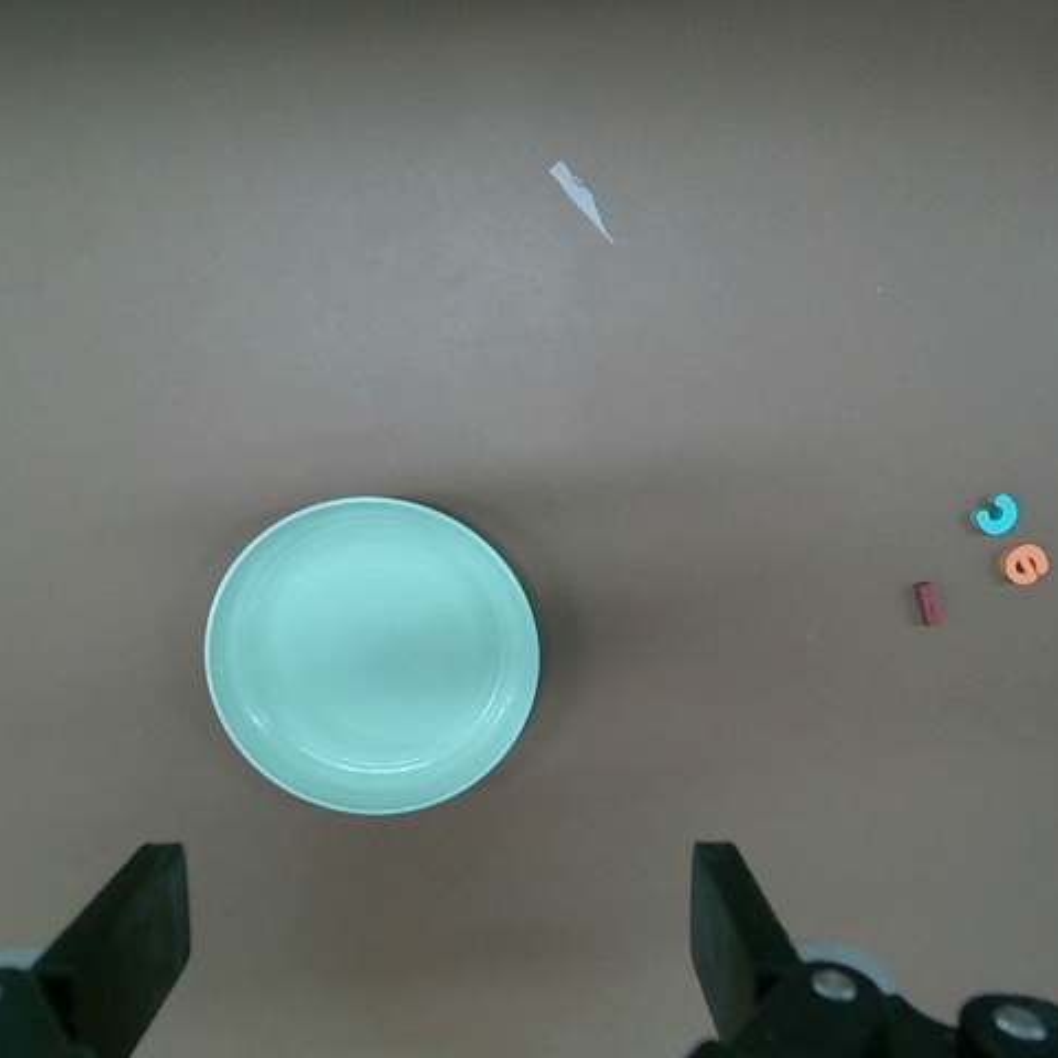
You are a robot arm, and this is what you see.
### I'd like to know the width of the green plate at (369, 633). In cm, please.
19.7 cm

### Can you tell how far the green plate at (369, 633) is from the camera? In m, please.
0.522 m

